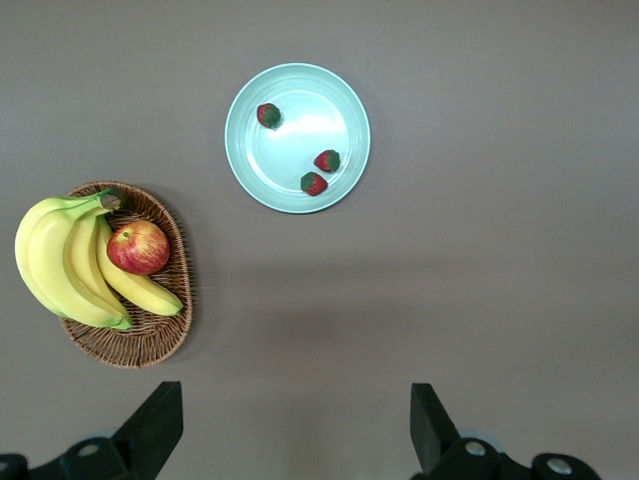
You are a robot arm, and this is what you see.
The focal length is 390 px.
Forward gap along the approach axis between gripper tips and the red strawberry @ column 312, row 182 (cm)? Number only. 37.7
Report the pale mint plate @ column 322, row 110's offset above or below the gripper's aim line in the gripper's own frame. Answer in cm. up by 21.4
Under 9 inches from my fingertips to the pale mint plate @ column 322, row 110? no
